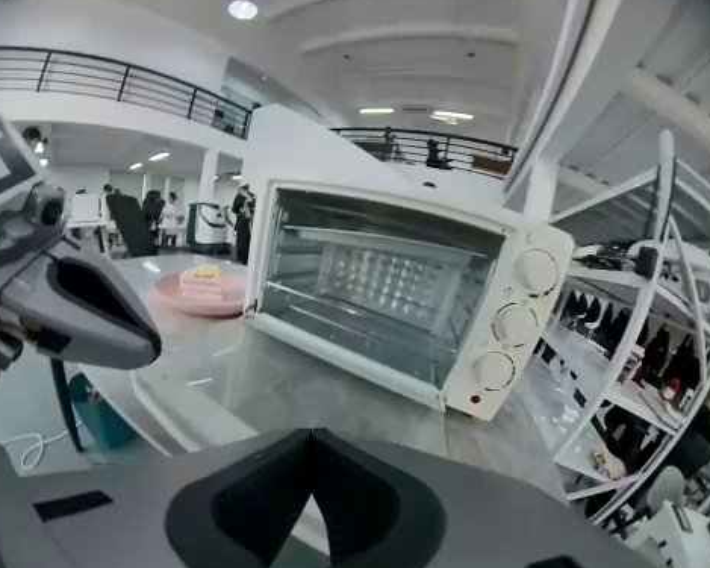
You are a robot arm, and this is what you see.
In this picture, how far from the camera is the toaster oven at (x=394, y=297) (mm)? Approximately 530 millimetres.
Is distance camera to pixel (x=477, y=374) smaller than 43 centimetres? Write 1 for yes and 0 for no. 1
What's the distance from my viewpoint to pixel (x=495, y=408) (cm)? Approximately 25.4 centimetres.
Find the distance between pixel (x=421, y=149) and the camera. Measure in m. Approximately 4.604 metres.
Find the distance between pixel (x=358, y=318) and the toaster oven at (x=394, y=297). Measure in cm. Approximately 9.9 centimetres.
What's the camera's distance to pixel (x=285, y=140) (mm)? Approximately 3969 millimetres.
